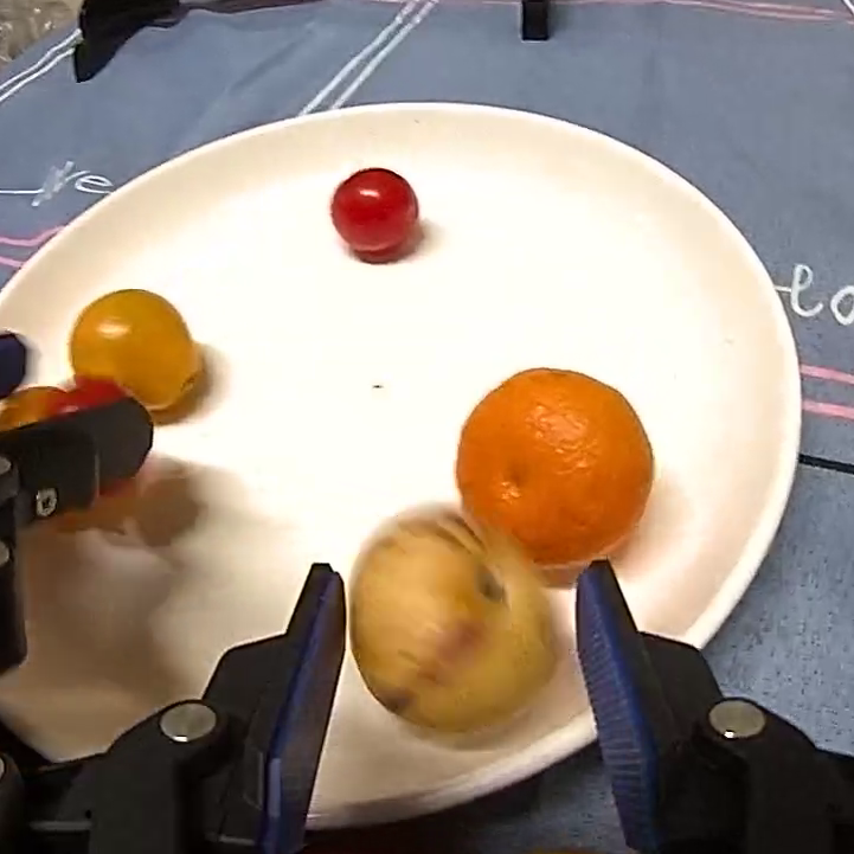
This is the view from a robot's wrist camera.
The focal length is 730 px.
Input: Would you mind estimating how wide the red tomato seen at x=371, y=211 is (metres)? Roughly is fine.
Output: About 0.03 metres
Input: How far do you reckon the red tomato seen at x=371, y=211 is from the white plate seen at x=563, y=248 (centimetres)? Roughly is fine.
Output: About 7 centimetres
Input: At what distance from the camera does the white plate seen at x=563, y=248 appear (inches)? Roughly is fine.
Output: About 10 inches
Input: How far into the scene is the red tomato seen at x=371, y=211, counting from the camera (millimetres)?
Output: About 238 millimetres
